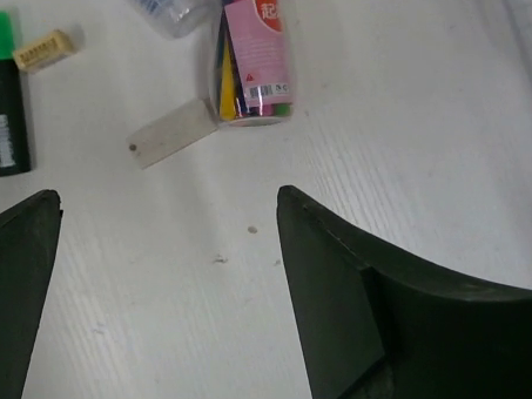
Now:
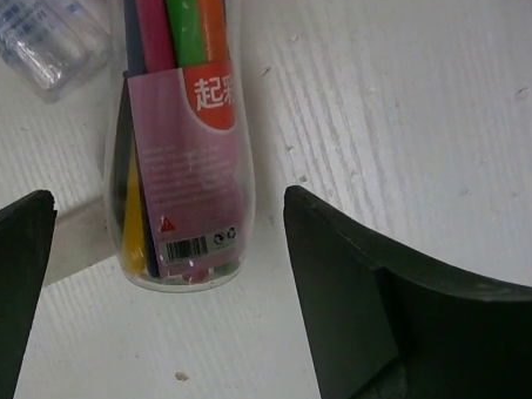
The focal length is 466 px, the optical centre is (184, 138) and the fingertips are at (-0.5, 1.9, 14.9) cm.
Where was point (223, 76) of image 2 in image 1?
[275, 4]
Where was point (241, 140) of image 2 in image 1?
[287, 41]
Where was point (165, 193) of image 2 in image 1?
[247, 60]
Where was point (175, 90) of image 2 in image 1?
[251, 8]
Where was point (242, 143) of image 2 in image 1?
[287, 43]
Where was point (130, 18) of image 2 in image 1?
out of view
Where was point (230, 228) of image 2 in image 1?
[284, 84]
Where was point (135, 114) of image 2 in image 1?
[229, 22]
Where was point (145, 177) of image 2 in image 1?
[236, 53]
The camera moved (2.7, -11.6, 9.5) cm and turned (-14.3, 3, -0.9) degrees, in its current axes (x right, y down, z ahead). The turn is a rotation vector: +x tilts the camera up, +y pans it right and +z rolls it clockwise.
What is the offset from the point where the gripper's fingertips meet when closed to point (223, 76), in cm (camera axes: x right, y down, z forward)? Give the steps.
In image 1: (275, 4)
Lens distortion: small
With the camera's turn undone = (275, 4) rotated by (14.3, -3, 0.9) degrees = (262, -131)
Shift in y = -131 - 76 = -207 px
Pixels from centre = -131 - 138 = -269 px
Depth = (focal length · move down - pixels from centre · move ahead) / shift = (466 · (-11.6) - (-269) · 9.5) / (-207) = (-5405.6 - (-2555.5)) / (-207) = -2850.1 / (-207) = 13.8 cm
Right of the camera = (x - centre x) · depth / focal length = (223 - 184) · 13.8 / 466 = 1.2 cm
Down from the camera = (y - centre y) · depth / focal length = (76 - 138) · 13.8 / 466 = -1.8 cm
Offset = (right, down, depth) - fingertips = (1.2, -1.8, 13.8) - (-0.5, 1.9, 14.9) = (1.7, -3.7, -1.1) cm
Between the fingers? no
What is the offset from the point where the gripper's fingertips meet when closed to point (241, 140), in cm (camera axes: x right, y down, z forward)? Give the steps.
In image 1: (287, 41)
Lens distortion: small
With the camera's turn undone = (287, 41) rotated by (14.3, -3, 0.9) degrees = (272, -86)
Shift in y = -86 - 140 = -226 px
Pixels from centre = -86 - 138 = -224 px
Depth = (focal length · move down - pixels from centre · move ahead) / shift = (466 · (-11.6) - (-224) · 9.5) / (-226) = (-5405.6 - (-2128)) / (-226) = -3277.6 / (-226) = 14.5 cm
Right of the camera = (x - centre x) · depth / focal length = (241 - 184) · 14.5 / 466 = 1.8 cm
Down from the camera = (y - centre y) · depth / focal length = (140 - 138) · 14.5 / 466 = 0.1 cm
Offset = (right, down, depth) - fingertips = (1.8, 0.1, 14.5) - (-0.5, 1.9, 14.9) = (2.3, -1.8, -0.4) cm
Between the fingers? maybe
